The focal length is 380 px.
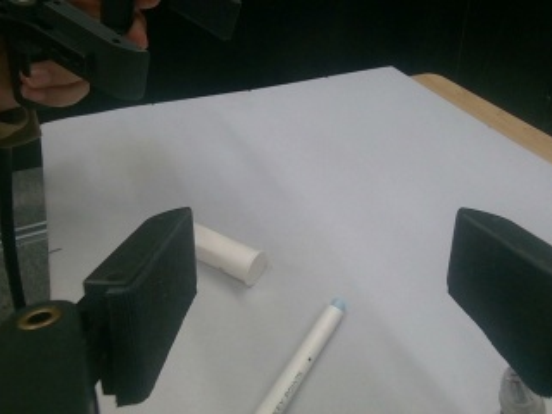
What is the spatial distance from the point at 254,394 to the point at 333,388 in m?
0.05

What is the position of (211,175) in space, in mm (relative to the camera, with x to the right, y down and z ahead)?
(-63, -31, 368)

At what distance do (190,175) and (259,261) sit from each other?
138 mm

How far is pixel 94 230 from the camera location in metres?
0.31

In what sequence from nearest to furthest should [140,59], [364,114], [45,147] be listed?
[140,59] → [45,147] → [364,114]

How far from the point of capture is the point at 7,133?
0.840ft

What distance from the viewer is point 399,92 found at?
536mm

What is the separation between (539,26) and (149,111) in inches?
55.73

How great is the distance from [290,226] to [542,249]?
0.25m

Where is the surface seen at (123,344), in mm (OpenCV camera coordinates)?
(-25, 23, 62)

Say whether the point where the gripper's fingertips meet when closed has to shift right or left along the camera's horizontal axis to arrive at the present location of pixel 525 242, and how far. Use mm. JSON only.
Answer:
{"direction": "right", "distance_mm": 41}

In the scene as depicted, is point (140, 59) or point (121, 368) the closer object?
point (121, 368)

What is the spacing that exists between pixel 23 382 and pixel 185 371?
197mm

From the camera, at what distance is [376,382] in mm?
227

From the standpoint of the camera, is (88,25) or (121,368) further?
(88,25)

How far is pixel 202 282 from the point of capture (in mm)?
275

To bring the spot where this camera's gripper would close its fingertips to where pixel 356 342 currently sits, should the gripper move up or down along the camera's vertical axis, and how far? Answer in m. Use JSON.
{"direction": "down", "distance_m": 0.083}

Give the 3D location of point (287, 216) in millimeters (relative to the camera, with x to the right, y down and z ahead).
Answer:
(10, 8, 331)

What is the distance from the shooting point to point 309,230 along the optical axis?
12.63 inches

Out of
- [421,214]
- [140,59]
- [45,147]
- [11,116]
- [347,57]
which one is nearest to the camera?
[140,59]

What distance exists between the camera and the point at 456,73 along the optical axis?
4.651 feet

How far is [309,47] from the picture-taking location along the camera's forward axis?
1146 millimetres

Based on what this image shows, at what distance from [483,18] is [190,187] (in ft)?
4.61

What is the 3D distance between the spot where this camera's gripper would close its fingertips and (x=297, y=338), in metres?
0.16

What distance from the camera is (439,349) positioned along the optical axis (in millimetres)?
244

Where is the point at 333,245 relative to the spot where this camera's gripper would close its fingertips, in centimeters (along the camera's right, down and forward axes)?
(3.7, 2.6, 19.7)

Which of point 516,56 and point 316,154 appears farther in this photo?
point 516,56
